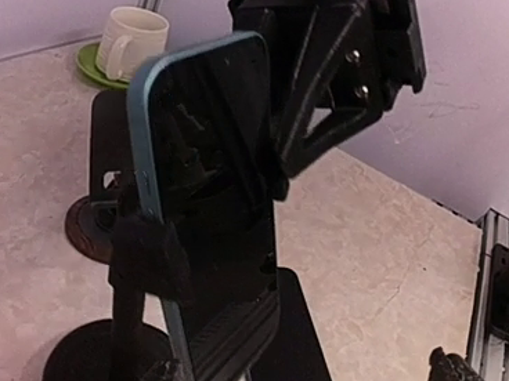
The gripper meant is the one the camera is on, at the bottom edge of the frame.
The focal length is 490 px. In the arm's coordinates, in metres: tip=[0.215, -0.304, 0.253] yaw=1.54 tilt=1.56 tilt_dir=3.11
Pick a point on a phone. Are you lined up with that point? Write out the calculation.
Phone: at (212, 207)
Spot straight below the gripper: below the image
Gap right in the image ≈ -0.027 m
Gap up in the image ≈ 0.074 m
Image right, in the arm's axes = (cos(yaw), sin(yaw)) = (cos(1.54), sin(1.54)) = (0.031, 1.000)
Image up, in the arm's axes = (-sin(yaw), cos(yaw)) = (-1.000, 0.031)
Move = gap right × image right + gap up × image up = -0.027 × (0.031, 1.000) + 0.074 × (-1.000, 0.031) = (-0.075, -0.025) m
Target = tip + move = (0.215, -0.304) + (-0.075, -0.025) = (0.140, -0.329) m
Distance to move = √((-0.075)² + (-0.025)²) = 0.079 m
Lined up (within 0.02 m)? 0.079 ≥ 0.02, so no
